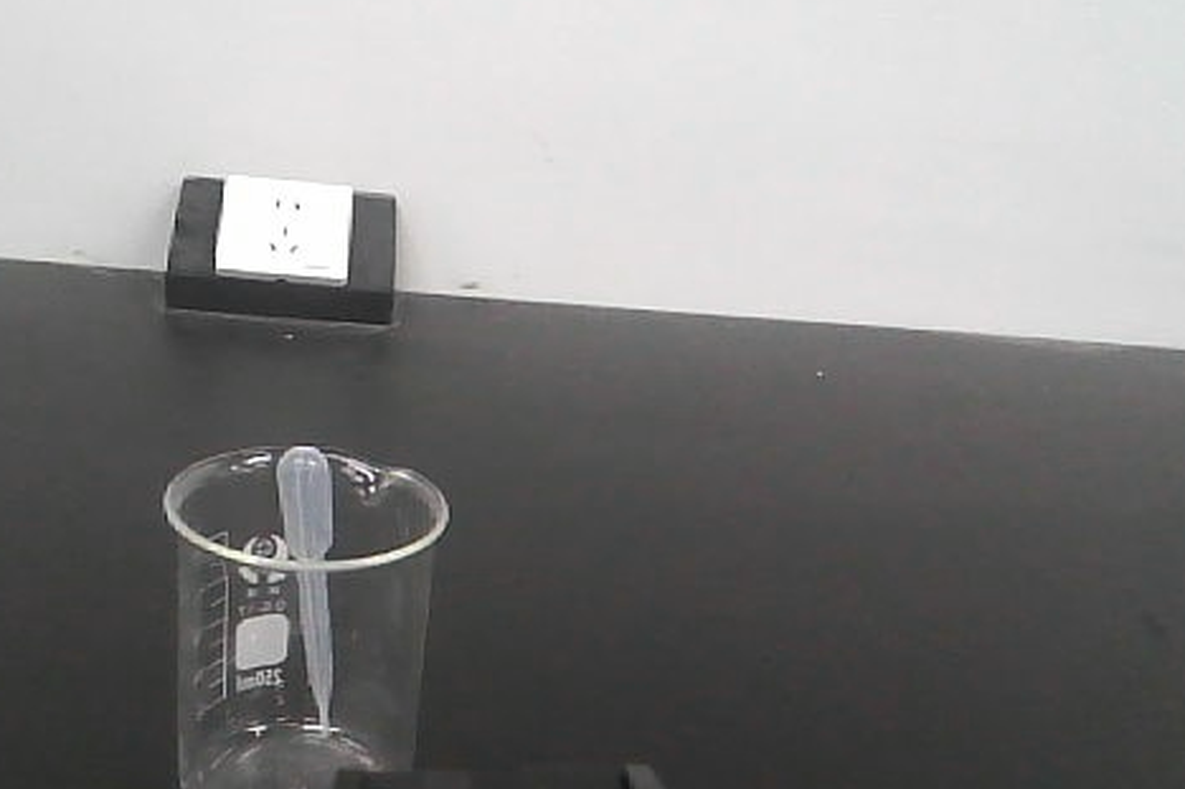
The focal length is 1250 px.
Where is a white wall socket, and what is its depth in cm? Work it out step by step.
Pixel: (285, 227)
Edge pixels: (218, 222), (349, 235)
Apparent size = √((349 − 218)² + (235 − 222)²) = 132 px
Real size ≈ 8.6 cm
Depth = focal length × real size / apparent size = 1250 × 8.6 / 132 = 81.4 cm
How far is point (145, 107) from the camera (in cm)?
83.7
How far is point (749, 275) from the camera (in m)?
0.921
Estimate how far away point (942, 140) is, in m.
0.887
